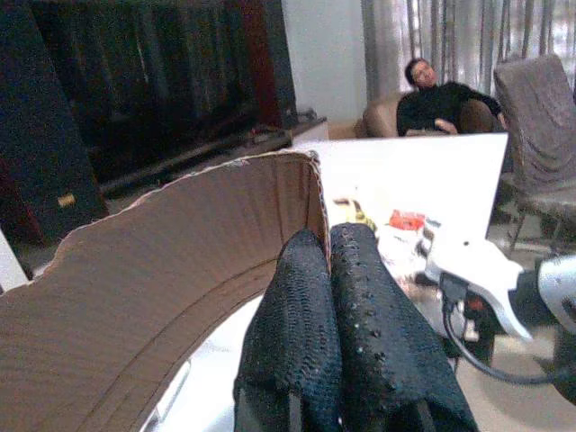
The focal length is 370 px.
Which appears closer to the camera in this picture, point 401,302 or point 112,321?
point 401,302

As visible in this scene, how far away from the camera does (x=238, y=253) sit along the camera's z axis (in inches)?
6.61

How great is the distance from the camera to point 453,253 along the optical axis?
0.999ft

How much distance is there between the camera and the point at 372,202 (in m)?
0.61

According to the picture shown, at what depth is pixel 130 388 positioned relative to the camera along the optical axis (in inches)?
6.53

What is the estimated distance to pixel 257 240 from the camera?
0.16 m

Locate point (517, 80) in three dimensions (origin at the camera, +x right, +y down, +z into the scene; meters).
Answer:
(0.720, -0.434, 1.164)

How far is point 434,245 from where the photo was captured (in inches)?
12.51

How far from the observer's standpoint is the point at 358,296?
2.60 inches

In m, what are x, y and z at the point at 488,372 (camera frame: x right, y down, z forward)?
(0.156, 0.123, 0.289)

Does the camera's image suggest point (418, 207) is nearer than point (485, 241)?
No

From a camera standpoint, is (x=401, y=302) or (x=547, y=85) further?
(x=547, y=85)

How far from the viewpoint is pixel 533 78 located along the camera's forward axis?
3.937 feet

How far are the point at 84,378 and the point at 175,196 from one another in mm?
87

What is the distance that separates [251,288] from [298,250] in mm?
115

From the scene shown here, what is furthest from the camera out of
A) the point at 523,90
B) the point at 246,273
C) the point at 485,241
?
the point at 523,90

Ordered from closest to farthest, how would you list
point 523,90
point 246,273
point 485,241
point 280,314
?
point 280,314 → point 246,273 → point 485,241 → point 523,90

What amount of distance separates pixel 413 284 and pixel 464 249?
0.09 meters

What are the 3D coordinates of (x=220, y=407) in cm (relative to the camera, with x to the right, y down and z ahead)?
(-6.5, 17.8, 34.2)

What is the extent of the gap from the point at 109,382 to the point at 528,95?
141.3 cm

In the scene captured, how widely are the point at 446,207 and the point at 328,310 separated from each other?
65.3cm

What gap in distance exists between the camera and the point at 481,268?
29.6 centimetres

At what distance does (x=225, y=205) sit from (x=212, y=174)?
1.4 cm
